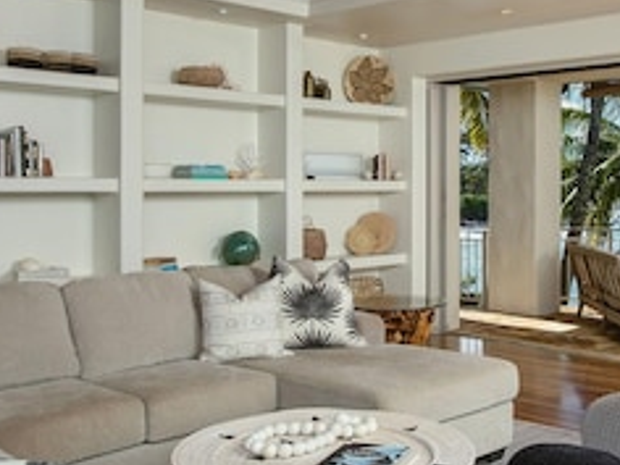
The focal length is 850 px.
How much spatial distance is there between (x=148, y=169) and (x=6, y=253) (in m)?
1.01

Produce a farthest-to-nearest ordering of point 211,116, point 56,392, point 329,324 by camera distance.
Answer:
point 211,116, point 329,324, point 56,392

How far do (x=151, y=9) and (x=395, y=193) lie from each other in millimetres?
2604

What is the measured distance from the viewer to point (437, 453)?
2909 mm

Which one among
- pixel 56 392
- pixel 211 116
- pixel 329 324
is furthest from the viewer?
pixel 211 116

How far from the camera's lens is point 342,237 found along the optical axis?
7.43 meters

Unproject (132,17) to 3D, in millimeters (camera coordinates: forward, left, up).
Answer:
(5643, 1108, 1392)

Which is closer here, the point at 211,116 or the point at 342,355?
the point at 342,355

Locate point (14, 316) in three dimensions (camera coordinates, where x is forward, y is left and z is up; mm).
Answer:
(4031, 1272, -361)

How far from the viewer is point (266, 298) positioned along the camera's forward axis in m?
4.54

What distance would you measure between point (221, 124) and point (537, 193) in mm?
3761

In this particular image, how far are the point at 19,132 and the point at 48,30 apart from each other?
2.54 feet

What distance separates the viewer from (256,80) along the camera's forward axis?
6762 mm

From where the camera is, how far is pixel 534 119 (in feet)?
28.7

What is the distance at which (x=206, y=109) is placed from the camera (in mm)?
6494

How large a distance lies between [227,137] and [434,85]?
210 cm

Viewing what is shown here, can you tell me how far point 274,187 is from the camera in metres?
6.44

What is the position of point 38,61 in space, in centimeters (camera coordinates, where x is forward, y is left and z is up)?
(537, 159, 104)

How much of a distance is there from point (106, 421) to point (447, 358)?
1.63 meters

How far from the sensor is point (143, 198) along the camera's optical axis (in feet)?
19.6

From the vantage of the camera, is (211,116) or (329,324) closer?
(329,324)

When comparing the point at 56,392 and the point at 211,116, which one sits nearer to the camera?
the point at 56,392

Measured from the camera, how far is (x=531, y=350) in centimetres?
692
